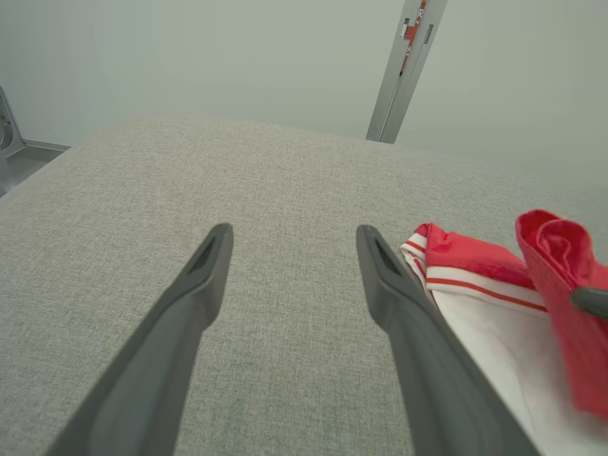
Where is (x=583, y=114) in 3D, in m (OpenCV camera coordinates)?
(0.623, -0.252, 0.686)

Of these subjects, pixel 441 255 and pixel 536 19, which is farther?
pixel 536 19

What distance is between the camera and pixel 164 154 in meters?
0.33

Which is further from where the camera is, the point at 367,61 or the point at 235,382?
the point at 367,61

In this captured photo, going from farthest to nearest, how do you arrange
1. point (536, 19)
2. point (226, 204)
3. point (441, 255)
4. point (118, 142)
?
point (536, 19)
point (118, 142)
point (226, 204)
point (441, 255)

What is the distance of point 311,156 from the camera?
37.0 centimetres

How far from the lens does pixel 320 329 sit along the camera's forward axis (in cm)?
20.0

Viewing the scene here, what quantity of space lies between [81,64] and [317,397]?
2.993ft

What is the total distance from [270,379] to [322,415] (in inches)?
1.32

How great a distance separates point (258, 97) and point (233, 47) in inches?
4.75

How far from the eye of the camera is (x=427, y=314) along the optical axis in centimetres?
7.3

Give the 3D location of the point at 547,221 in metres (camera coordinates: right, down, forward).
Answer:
(0.138, -0.004, 0.179)

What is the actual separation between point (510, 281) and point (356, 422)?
0.14 meters

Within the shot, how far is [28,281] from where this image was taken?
19.3 centimetres

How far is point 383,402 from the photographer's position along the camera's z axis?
0.18 metres

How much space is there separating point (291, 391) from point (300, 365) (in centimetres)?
1.6

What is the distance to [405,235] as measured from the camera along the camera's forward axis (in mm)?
276

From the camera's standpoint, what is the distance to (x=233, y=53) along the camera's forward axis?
2.192 ft

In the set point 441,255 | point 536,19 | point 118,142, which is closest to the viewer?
point 441,255

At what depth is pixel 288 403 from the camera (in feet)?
0.55

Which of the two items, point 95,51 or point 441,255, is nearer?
point 441,255

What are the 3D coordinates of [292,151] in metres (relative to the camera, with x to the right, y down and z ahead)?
(-0.014, -0.093, 0.371)

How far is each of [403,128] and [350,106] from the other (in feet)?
0.46
